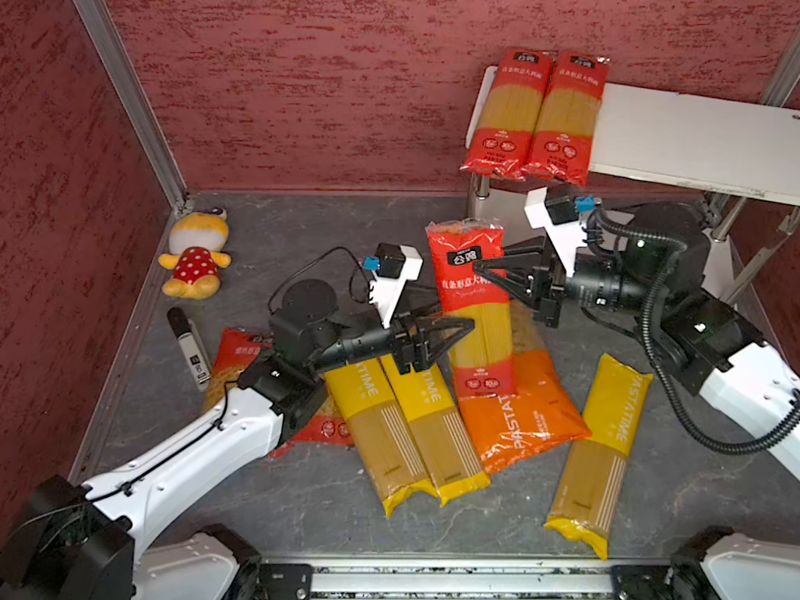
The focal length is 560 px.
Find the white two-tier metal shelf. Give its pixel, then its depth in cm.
(717, 150), 132.7 cm
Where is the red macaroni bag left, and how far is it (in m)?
(322, 423), 0.872 m
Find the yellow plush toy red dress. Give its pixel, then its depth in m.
(196, 257), 1.044 m
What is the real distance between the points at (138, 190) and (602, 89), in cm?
88.9
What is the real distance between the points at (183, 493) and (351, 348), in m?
0.225
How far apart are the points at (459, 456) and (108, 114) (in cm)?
84.6
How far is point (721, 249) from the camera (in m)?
1.074
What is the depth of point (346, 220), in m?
1.192
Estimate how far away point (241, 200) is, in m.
1.221
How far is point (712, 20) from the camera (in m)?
0.956
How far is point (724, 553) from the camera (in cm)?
63.1
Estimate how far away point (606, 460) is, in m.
0.850
